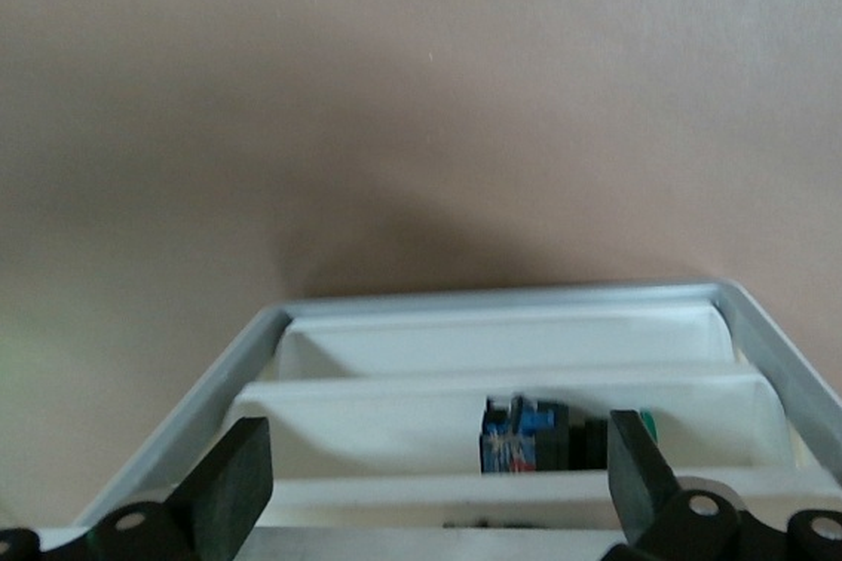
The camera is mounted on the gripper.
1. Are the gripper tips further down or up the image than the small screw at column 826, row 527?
up
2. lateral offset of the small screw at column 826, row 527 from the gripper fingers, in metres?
right: 0.068
